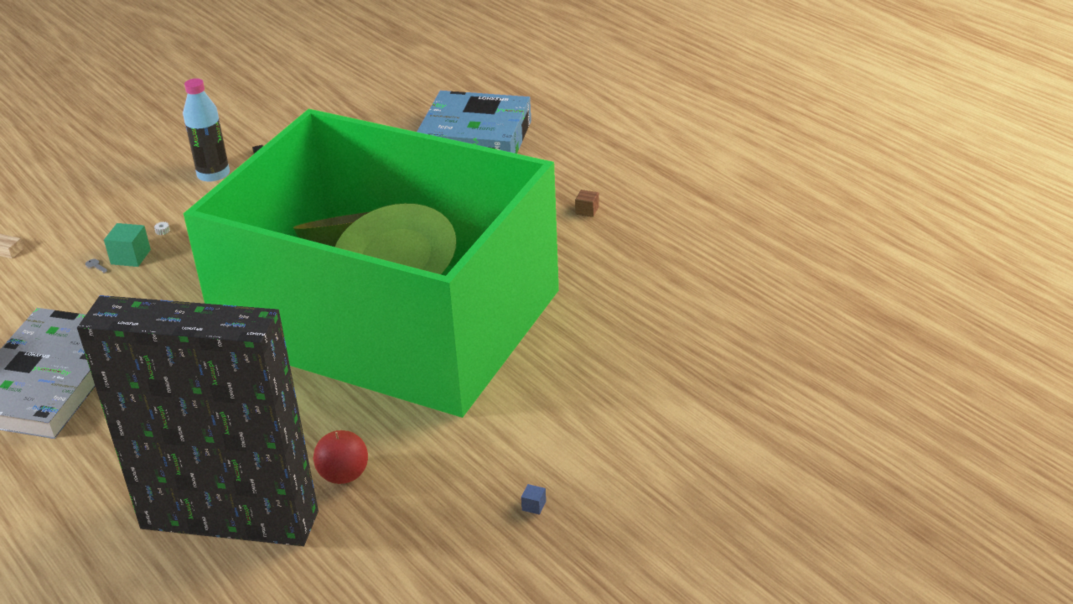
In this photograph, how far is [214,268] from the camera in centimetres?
181.0

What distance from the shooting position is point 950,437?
1.695 m

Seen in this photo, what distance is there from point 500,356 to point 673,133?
670 millimetres

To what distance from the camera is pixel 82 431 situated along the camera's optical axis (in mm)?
1768

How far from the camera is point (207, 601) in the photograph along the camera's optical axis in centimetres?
153.1

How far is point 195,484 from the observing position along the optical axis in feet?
5.107

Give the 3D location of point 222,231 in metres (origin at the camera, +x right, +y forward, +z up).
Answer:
(-0.410, 1.758, 0.092)

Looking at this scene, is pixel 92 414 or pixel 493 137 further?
pixel 493 137

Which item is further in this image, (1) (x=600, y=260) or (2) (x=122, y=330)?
(1) (x=600, y=260)

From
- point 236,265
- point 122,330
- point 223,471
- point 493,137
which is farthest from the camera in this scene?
point 493,137

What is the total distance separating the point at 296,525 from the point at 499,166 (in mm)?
587

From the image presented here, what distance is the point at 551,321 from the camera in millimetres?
1914

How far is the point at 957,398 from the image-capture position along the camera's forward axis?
1.752 m

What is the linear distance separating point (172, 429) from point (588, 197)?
0.837 metres

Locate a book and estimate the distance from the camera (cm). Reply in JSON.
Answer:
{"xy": [44, 374], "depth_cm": 181.9}

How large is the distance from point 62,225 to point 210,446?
0.812m

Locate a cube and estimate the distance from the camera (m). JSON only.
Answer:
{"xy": [587, 203], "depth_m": 2.107}

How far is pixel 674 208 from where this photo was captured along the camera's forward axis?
213.1 centimetres

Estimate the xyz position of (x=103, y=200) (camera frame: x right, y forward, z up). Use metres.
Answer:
(-0.714, 2.217, 0.168)
